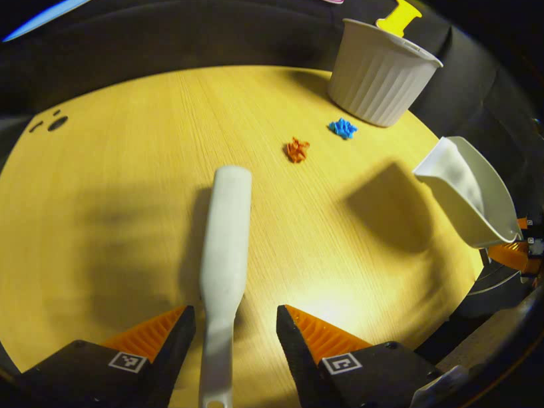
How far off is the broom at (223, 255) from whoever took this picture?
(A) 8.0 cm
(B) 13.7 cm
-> (B) 13.7 cm
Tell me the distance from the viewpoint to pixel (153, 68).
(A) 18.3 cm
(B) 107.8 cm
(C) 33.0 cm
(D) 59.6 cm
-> (C) 33.0 cm
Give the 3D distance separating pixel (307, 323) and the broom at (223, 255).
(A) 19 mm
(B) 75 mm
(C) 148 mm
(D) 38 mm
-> (B) 75 mm
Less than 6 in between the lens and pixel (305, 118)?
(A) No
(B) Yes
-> (A) No
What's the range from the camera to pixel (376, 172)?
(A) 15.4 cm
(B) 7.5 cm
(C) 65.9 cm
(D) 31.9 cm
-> (D) 31.9 cm
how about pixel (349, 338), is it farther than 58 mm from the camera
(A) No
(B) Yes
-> (B) Yes
